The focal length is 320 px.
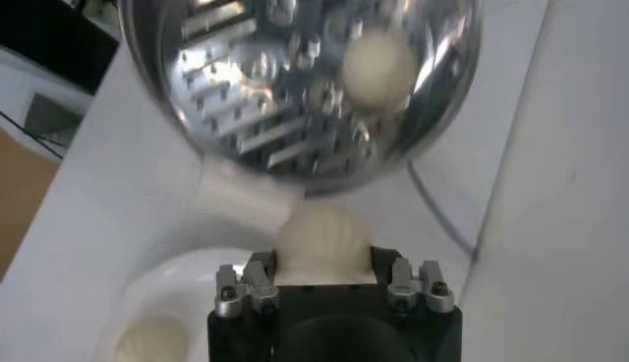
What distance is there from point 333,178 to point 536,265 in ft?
0.952

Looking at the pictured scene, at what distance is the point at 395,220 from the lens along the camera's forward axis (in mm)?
482

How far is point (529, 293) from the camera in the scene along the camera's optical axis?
374 mm

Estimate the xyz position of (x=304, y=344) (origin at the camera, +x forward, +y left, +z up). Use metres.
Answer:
(0.123, 0.005, -0.060)

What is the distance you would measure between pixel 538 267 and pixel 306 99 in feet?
1.076

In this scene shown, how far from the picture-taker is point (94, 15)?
103.1 cm

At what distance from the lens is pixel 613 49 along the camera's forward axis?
41.6 centimetres

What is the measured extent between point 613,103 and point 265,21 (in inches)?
16.22

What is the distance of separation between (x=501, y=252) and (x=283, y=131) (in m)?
0.343

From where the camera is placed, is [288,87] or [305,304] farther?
[288,87]

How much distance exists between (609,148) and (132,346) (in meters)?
0.609

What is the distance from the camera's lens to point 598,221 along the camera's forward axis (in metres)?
0.327

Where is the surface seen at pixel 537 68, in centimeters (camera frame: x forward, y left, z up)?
(53.4, -36.8, 19.7)

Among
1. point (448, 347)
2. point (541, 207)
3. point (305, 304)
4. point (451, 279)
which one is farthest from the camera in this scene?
point (451, 279)

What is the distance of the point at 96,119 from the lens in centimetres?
44.2

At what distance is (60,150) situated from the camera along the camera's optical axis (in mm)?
920

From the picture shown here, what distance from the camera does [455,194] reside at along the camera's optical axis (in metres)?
0.498

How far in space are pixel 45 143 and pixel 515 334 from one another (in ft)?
3.887

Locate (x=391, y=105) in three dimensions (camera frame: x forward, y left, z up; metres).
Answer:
(0.313, -0.073, 0.078)

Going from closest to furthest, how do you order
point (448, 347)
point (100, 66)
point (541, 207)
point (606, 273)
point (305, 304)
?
point (448, 347)
point (305, 304)
point (606, 273)
point (541, 207)
point (100, 66)

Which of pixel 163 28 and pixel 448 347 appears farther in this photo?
pixel 163 28

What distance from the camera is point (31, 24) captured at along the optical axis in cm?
69.1

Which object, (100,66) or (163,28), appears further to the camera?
(100,66)
